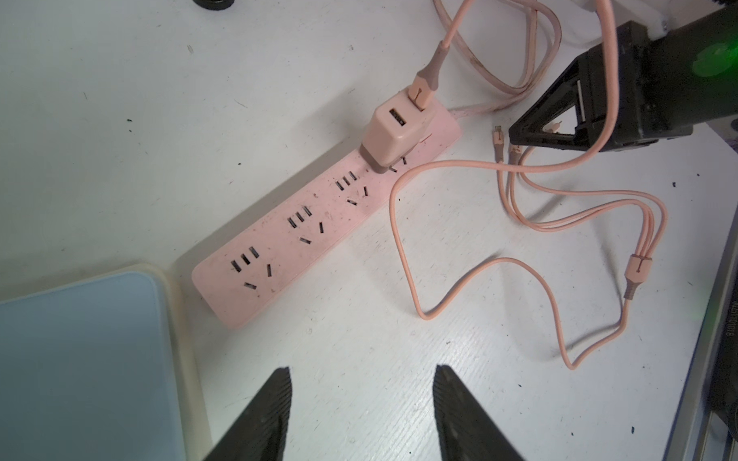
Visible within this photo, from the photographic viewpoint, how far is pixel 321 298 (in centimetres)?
20.0

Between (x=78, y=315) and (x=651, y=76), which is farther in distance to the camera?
(x=651, y=76)

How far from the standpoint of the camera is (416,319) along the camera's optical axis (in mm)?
214

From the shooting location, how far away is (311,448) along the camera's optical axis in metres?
0.175

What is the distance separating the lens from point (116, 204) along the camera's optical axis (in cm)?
18.1

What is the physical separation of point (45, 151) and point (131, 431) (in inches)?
7.12

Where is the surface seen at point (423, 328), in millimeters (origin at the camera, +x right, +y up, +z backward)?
(42, -72, -213)

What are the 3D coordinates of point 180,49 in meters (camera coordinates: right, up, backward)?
(-0.156, 0.141, -0.221)

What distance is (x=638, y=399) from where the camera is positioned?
0.809 ft

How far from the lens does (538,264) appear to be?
0.840 feet

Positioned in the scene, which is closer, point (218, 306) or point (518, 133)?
point (218, 306)

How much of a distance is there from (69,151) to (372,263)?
224mm

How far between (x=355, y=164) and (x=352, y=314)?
0.344 ft

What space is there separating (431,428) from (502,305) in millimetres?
107

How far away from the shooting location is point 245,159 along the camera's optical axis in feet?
0.693

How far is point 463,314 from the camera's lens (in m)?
0.225

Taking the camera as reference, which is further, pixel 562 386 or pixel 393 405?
pixel 562 386

